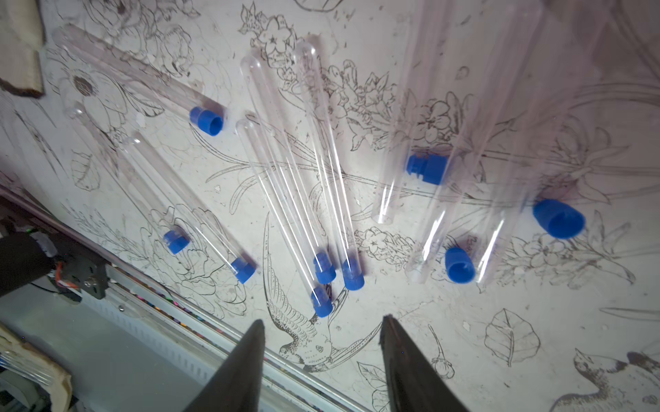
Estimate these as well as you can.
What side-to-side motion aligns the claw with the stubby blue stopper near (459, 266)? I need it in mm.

Right: 82 millimeters.

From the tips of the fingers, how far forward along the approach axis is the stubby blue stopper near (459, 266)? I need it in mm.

About 48 millimeters.

